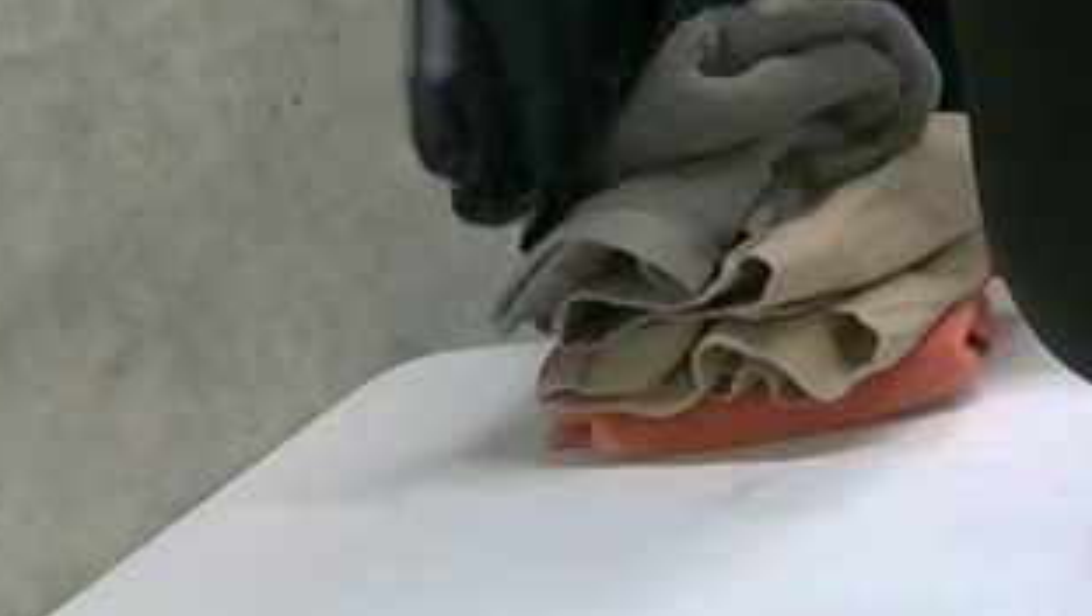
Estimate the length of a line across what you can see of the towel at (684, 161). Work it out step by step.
True size ≈ 22.2 cm
Opposite edges: (519, 274), (901, 14)
Size in pixels = √((901 − 519)² + (274 − 14)²) = 462 px
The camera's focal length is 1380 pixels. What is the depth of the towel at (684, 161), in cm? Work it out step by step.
Depth = focal length × true size ÷ size in pixels = 1380 × 22.2 ÷ 462 = 66.3 cm
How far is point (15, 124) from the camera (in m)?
0.824
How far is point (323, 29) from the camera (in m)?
1.047
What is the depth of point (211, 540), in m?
0.792
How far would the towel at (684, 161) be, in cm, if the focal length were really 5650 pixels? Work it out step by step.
Depth = focal length × true size ÷ size in pixels = 5650 × 22.2 ÷ 462 = 271.5 cm
